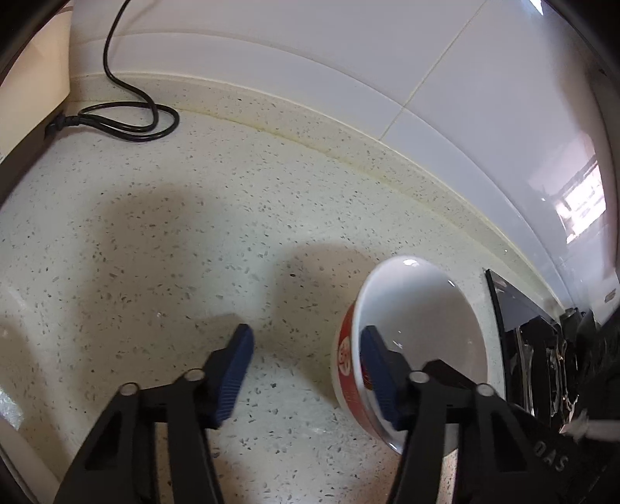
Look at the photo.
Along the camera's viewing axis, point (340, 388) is 10.6cm out.
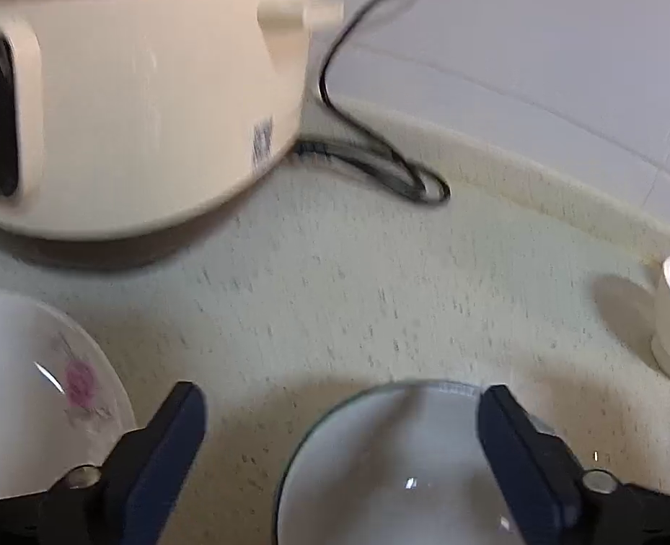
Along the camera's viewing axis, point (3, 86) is 12.7cm out.
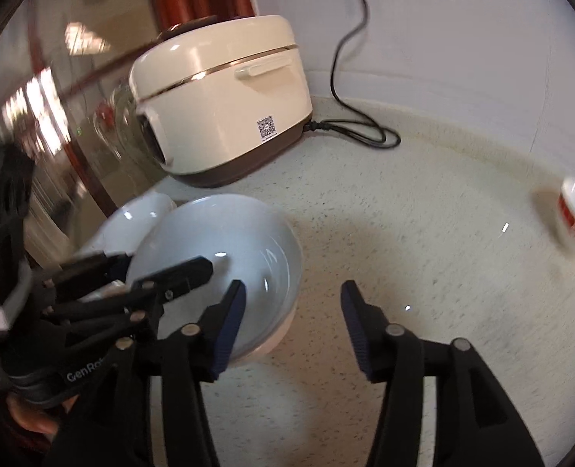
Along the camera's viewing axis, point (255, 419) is 15.3cm out.
